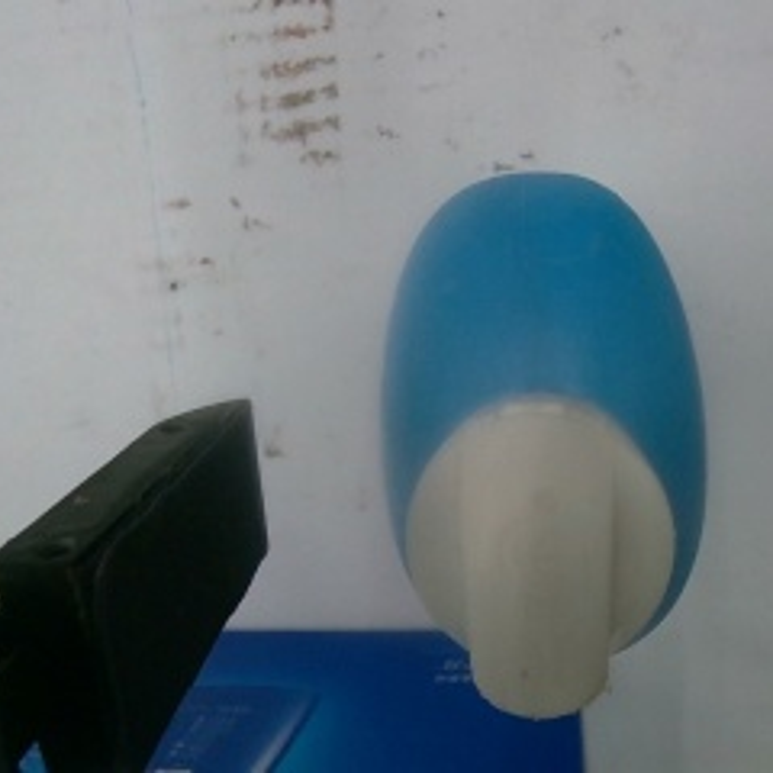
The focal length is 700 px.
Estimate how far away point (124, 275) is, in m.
0.277
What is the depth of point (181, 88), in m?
0.262
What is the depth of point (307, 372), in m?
0.277
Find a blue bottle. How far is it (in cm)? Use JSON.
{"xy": [542, 394], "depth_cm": 9.2}
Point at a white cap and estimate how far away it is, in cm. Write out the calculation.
Pixel: (539, 539)
Edges: (463, 423), (611, 650)
Size in the image = √((611 - 463)² + (650 - 423)²) = 271 px
True size ≈ 3.2 cm
Distance from the camera = focal length × true size / size in the image = 700 × 3.2 / 271 = 8.3 cm
